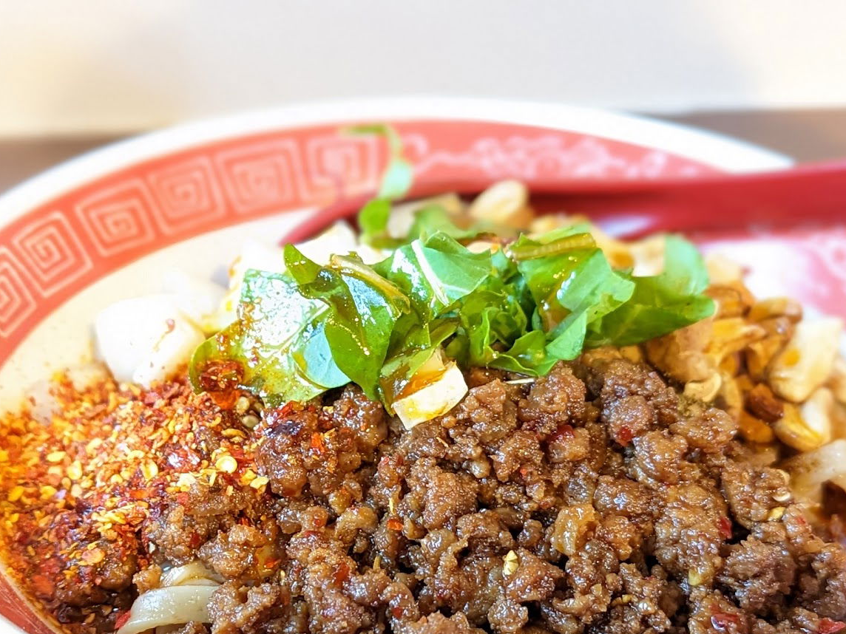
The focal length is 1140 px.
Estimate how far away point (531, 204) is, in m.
0.248
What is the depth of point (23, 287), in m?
0.213
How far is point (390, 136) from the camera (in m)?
0.254
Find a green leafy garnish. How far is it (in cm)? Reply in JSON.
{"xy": [444, 304], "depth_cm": 18.3}
